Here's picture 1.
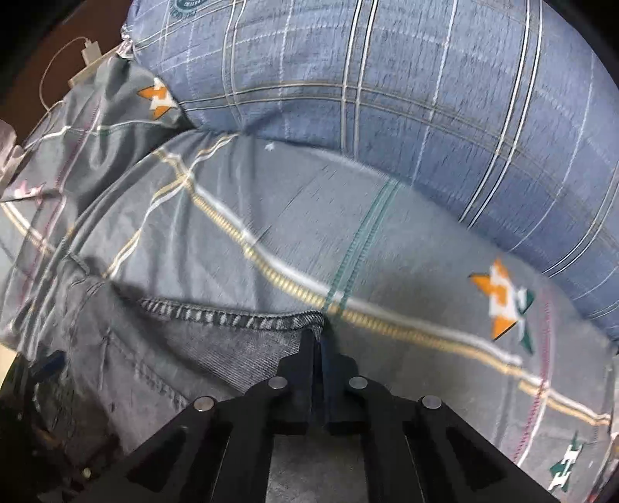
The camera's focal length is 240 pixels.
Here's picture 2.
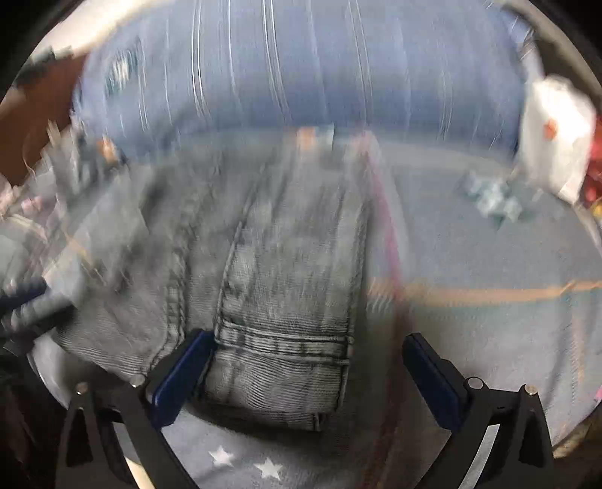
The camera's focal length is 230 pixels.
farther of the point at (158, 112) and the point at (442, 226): the point at (158, 112)
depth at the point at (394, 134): 30 cm
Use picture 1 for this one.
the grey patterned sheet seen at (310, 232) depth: 14 cm
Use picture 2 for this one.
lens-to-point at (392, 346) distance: 11 cm
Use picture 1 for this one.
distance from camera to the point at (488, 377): 10 cm
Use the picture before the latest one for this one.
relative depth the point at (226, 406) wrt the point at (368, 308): -6 cm
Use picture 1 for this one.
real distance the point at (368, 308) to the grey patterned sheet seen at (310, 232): 6 cm
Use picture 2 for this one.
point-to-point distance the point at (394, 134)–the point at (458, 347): 32 cm
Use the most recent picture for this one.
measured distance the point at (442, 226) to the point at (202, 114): 43 cm
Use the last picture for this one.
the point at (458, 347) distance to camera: 11 cm
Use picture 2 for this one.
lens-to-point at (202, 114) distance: 34 cm
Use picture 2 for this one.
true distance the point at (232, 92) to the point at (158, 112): 17 cm
